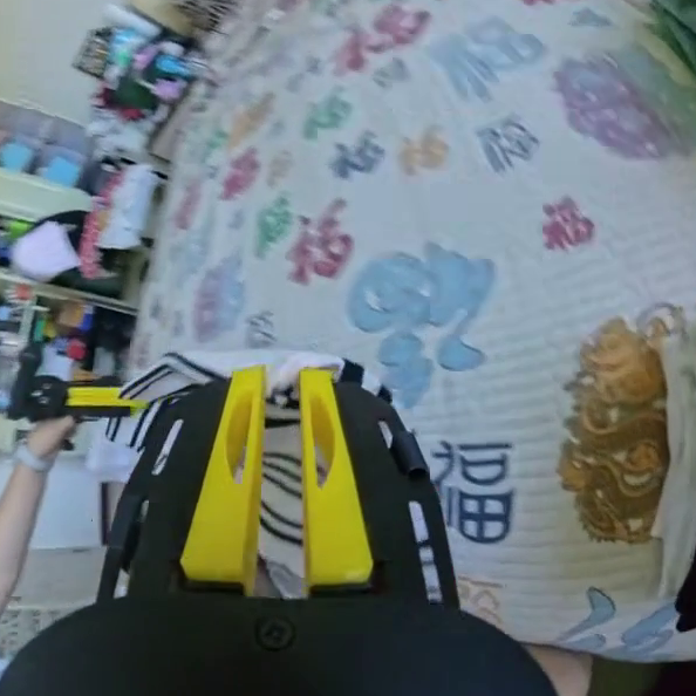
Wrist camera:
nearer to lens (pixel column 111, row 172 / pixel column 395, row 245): pixel column 395, row 245
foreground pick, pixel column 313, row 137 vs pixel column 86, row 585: pixel column 313, row 137
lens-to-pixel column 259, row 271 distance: 45.5 cm
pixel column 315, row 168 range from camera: 42.2 cm
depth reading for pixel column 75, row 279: 172.5 cm
